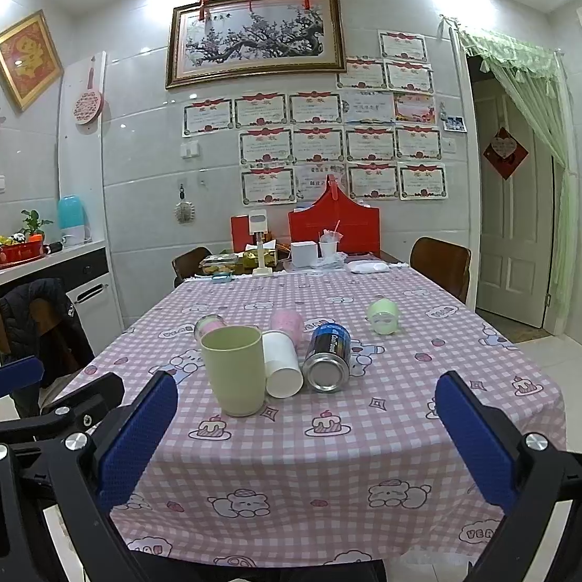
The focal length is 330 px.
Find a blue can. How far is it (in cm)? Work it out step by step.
Position in the image: (328, 354)
Opposite edges: (306, 356), (349, 358)
Apparent span = √((349 − 306)² + (358 − 356)²) = 43 px
Physical span ≈ 5.9 cm
Depth = focal length × physical span / apparent span = 330 × 5.9 / 43 = 45.3 cm
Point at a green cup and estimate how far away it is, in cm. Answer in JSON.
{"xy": [232, 352], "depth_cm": 36.0}
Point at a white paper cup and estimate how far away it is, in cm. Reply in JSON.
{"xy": [284, 380], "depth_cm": 42.9}
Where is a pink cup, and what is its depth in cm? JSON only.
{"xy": [287, 321], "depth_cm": 58.2}
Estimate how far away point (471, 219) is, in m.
1.684
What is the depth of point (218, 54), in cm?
139.6
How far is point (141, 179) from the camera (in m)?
1.569
